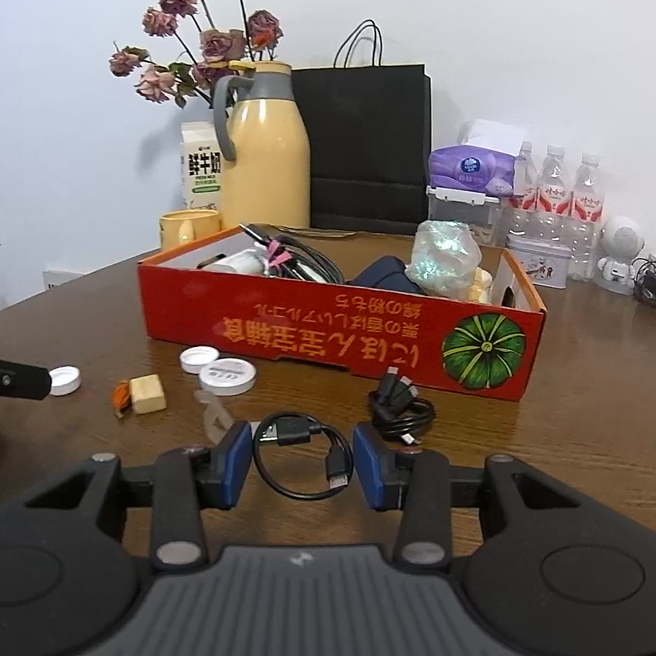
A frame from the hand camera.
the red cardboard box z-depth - 0.267 meters.
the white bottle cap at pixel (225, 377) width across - 0.041 meters.
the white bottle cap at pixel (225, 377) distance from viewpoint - 0.288 meters.
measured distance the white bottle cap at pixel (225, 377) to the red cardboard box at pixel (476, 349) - 0.175 meters.
